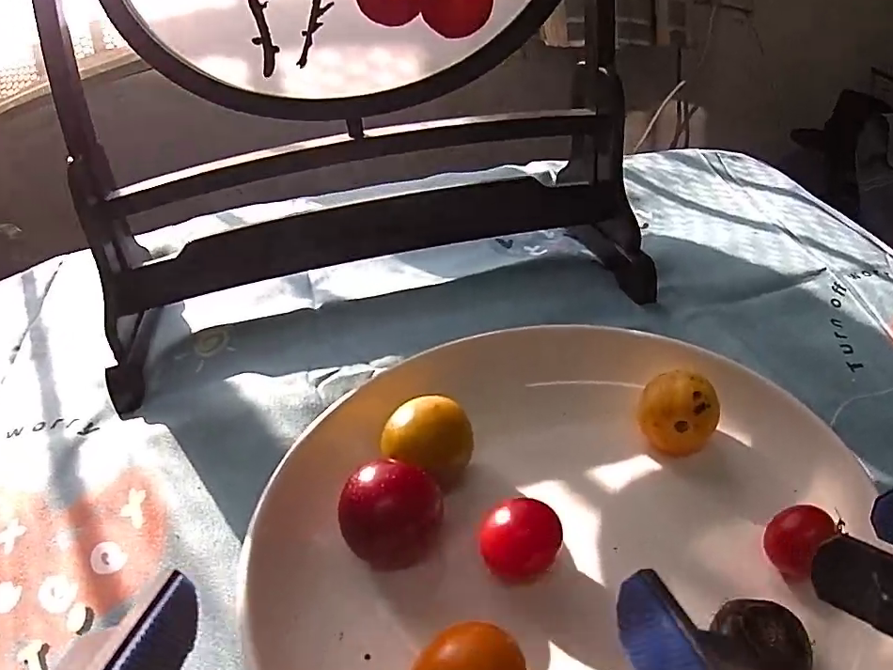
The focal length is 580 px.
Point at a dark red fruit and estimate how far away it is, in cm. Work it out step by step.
Location: (389, 512)
Opposite edges: (338, 503), (440, 528)
Apparent size = sqrt((440 - 338)**2 + (528 - 503)**2) = 105 px
Physical size ~ 4.0 cm
Depth = focal length * physical size / apparent size = 580 * 4.0 / 105 = 22.1 cm
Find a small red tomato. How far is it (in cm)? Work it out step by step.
Location: (521, 538)
Opposite edges: (490, 570), (551, 508)
Apparent size = sqrt((551 - 490)**2 + (570 - 508)**2) = 87 px
Physical size ~ 3.2 cm
Depth = focal length * physical size / apparent size = 580 * 3.2 / 87 = 21.3 cm
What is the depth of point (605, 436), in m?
0.263
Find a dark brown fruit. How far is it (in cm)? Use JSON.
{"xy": [763, 637], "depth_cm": 15.6}
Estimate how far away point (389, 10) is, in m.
0.278
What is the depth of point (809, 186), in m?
0.906
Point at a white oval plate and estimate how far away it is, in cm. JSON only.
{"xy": [594, 374], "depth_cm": 27.9}
